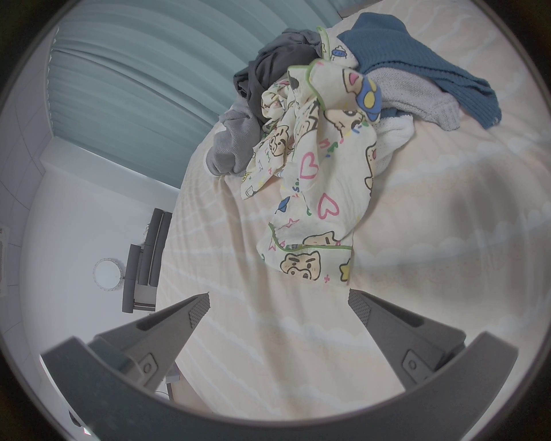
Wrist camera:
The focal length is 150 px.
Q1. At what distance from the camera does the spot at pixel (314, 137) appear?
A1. The camera is 3.9 inches from the spot at pixel (314, 137).

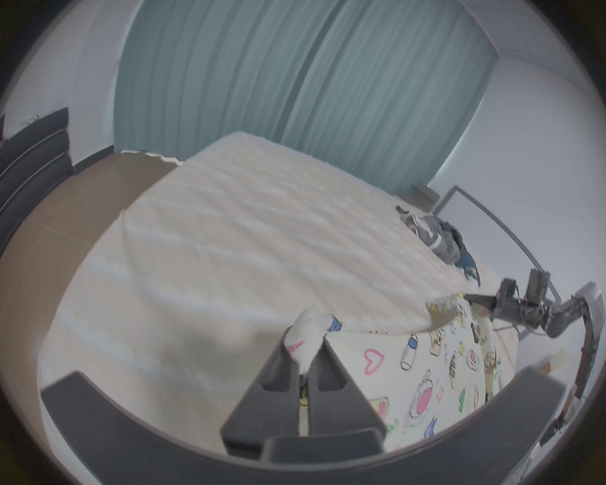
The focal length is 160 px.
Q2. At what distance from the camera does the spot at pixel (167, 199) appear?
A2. The camera is 9.1 inches from the spot at pixel (167, 199).

